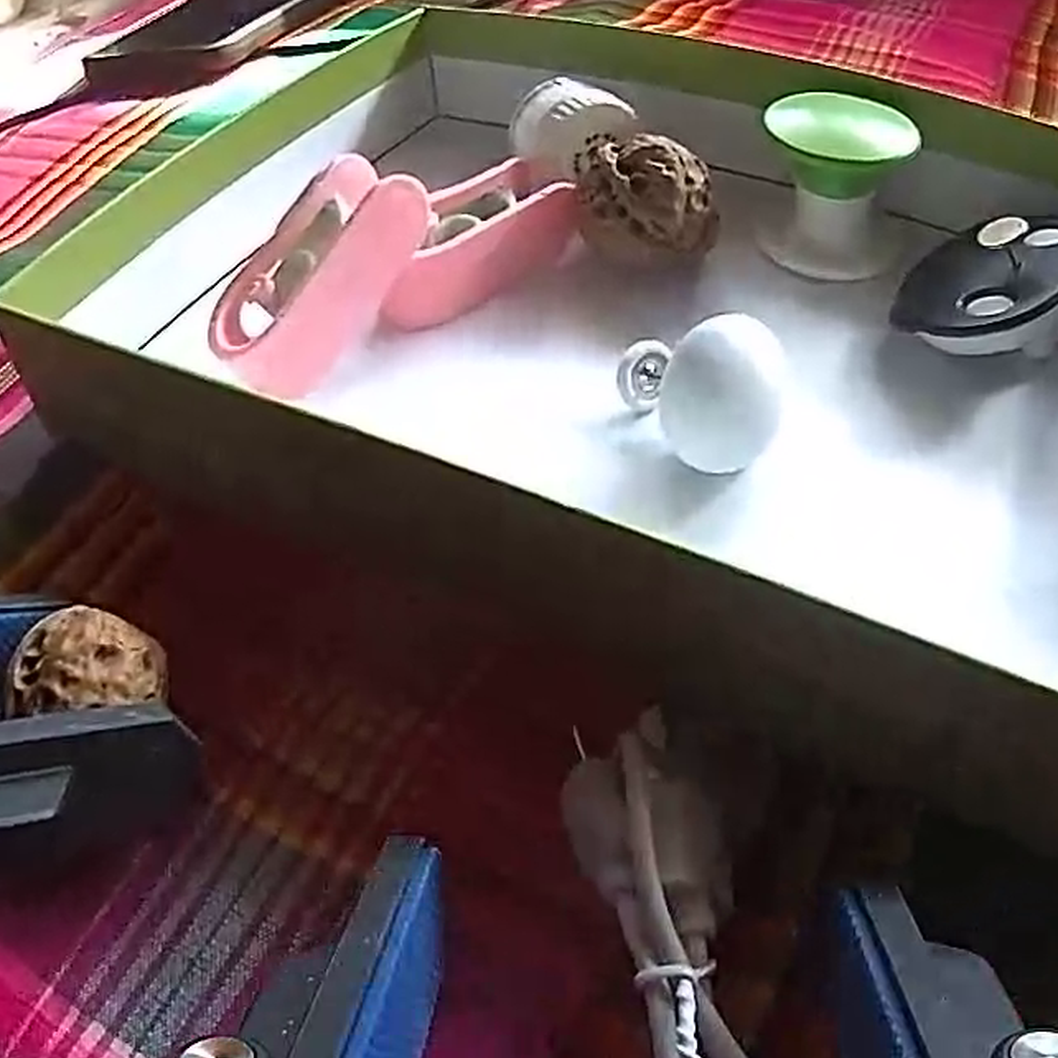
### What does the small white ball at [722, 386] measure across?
Approximately 2 centimetres.

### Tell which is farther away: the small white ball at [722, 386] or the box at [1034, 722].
The small white ball.

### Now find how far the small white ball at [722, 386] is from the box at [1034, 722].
Approximately 7 centimetres.

